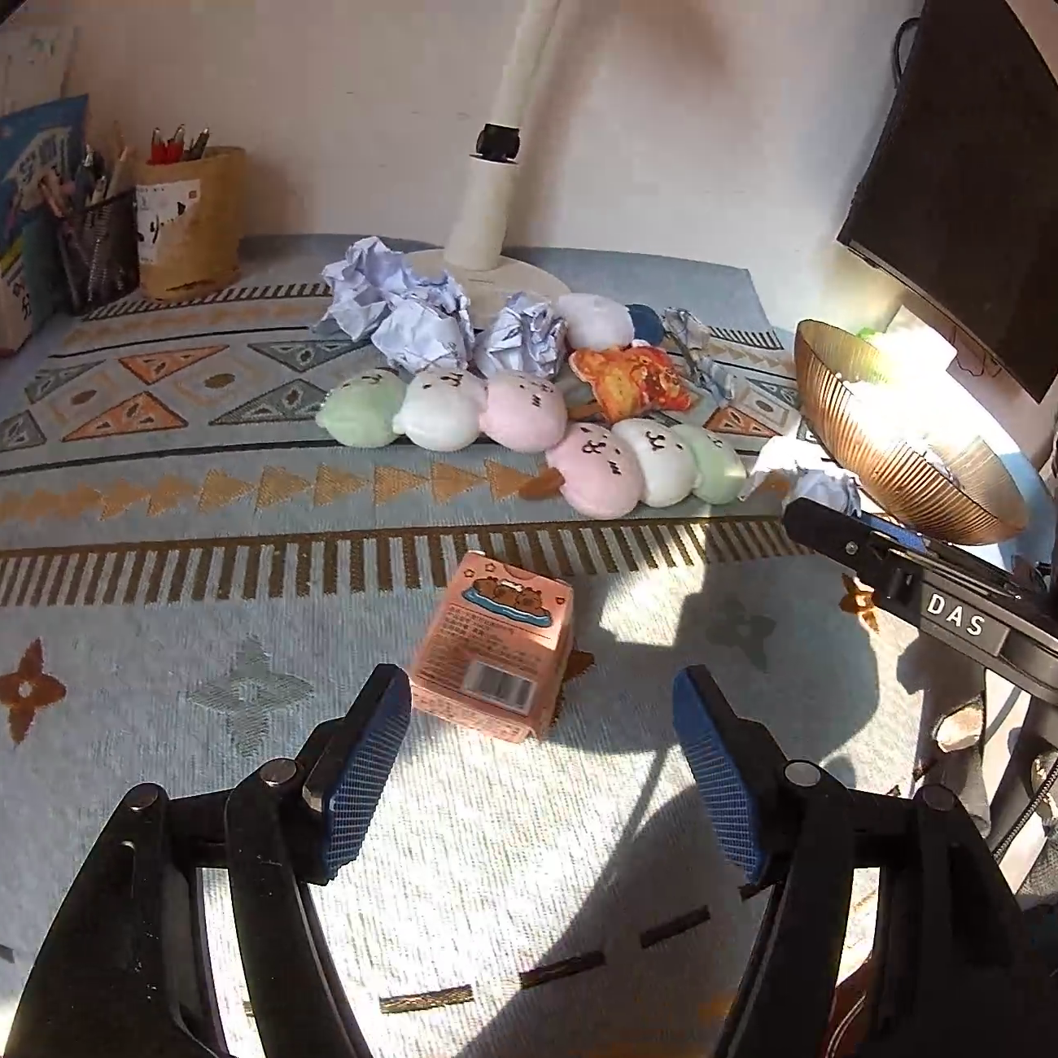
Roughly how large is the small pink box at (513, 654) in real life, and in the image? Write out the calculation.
Physical size ≈ 4.5 cm
Edge pixels: (429, 624), (564, 673)
Size in pixels = sqrt((564 - 429)^2 + (673 - 624)^2) = 144 px
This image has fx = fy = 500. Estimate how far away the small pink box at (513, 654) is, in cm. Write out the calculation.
Depth = focal length * physical size / size in pixels = 500 * 4.5 / 144 = 15.6 cm
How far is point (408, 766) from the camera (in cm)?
13.8
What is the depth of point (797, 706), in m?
0.19
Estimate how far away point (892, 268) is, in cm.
41.0
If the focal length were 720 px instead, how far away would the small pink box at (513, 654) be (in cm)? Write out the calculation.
Depth = focal length * physical size / size in pixels = 720 * 4.5 / 144 = 22.5 cm
